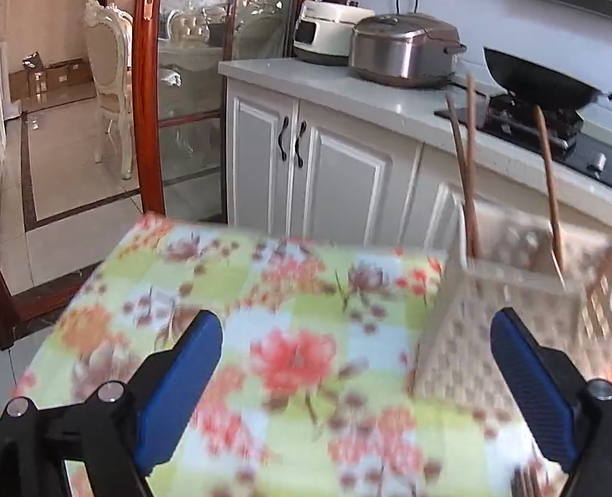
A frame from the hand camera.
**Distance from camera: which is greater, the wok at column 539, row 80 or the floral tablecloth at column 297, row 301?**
wok

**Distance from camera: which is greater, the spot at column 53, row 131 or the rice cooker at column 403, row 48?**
spot at column 53, row 131

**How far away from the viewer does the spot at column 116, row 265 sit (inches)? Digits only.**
15.5

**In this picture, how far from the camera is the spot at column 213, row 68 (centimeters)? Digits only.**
128.0

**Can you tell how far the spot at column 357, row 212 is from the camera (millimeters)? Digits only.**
910

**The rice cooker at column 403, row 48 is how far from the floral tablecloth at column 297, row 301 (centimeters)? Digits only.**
78.1

